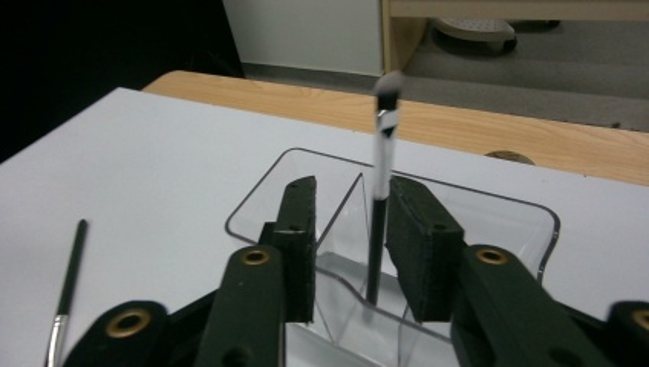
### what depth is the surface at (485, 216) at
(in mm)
146 mm

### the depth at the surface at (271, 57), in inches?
65.4 in

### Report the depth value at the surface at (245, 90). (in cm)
48.4 cm

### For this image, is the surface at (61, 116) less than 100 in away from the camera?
yes

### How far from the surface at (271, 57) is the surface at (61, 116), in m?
0.925 m

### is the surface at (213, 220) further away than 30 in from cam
no

